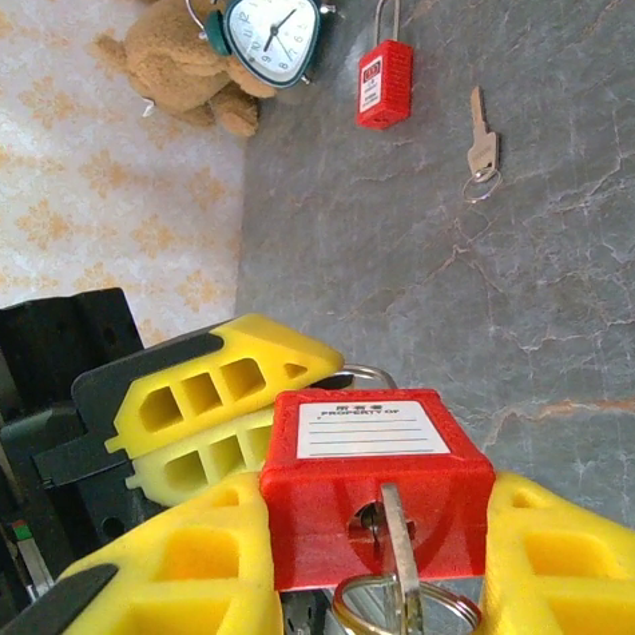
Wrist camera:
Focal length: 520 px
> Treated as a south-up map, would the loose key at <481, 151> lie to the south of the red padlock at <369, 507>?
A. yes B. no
A.
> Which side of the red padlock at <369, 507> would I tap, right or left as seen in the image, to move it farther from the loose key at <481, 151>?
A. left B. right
B.
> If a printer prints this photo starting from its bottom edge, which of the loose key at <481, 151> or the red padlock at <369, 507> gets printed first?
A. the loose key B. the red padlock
B.
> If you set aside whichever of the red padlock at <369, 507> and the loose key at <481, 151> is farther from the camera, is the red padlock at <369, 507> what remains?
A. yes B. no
A.
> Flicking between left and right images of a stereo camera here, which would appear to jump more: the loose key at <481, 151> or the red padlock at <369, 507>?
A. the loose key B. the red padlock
B.
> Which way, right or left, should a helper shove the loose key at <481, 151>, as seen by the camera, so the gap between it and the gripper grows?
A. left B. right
B.
